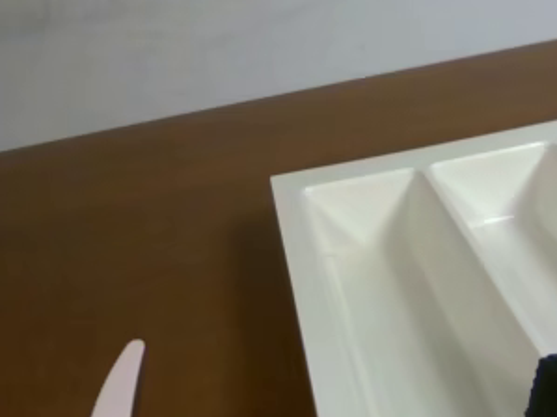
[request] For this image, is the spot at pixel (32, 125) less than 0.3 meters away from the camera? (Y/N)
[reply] N
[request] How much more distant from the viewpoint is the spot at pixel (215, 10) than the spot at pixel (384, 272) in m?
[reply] 0.198 meters
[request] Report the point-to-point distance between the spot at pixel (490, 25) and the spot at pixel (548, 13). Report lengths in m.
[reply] 0.060 meters
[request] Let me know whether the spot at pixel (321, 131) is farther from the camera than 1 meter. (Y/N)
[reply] N
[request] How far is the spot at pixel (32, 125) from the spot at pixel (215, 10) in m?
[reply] 0.223 meters
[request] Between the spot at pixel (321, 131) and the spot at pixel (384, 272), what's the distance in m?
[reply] 0.202 meters
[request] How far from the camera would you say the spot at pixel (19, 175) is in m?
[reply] 0.562 meters
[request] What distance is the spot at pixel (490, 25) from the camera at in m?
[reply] 0.610 meters
